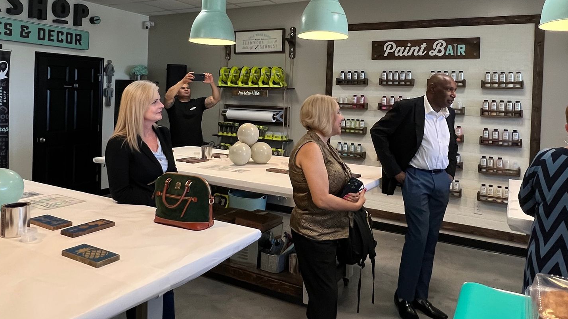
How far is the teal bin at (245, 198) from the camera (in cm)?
397.7
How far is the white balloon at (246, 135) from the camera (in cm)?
388.1
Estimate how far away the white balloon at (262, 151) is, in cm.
380.5
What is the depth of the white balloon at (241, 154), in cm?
368.9
